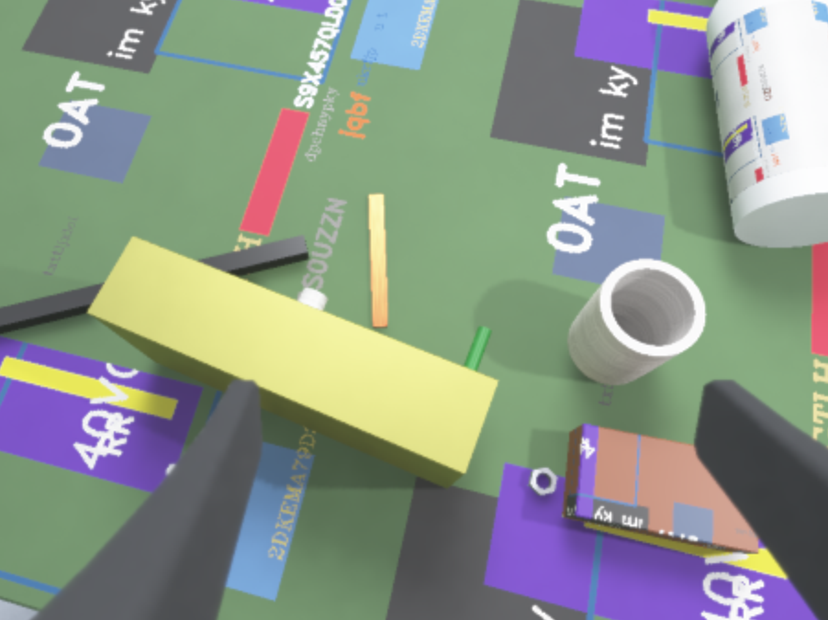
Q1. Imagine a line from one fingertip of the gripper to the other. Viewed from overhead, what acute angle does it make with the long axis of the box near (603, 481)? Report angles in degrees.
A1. Roughly 11 degrees

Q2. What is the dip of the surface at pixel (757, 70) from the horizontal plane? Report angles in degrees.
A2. Roughly 48 degrees

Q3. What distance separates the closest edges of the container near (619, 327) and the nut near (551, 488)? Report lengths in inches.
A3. Roughly 2.3 inches

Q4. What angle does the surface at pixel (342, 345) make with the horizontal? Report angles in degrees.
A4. Roughly 0 degrees

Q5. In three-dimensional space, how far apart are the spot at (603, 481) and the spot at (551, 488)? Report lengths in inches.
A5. Roughly 1.2 inches

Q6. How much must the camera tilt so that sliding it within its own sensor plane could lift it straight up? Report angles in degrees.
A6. Roughly 71 degrees

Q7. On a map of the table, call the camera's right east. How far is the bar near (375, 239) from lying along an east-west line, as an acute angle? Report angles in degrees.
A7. Roughly 87 degrees

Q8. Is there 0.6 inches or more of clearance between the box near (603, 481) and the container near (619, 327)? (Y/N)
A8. Y

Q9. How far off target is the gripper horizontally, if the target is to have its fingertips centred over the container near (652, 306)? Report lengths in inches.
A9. Roughly 5.5 inches

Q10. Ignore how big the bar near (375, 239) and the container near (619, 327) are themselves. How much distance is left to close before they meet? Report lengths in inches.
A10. Roughly 4.2 inches

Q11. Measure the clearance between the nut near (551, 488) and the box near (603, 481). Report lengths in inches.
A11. Roughly 0.2 inches

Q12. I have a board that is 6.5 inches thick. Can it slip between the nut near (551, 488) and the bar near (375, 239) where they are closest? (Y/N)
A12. N

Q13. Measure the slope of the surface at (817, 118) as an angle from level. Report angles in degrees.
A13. Roughly 9 degrees

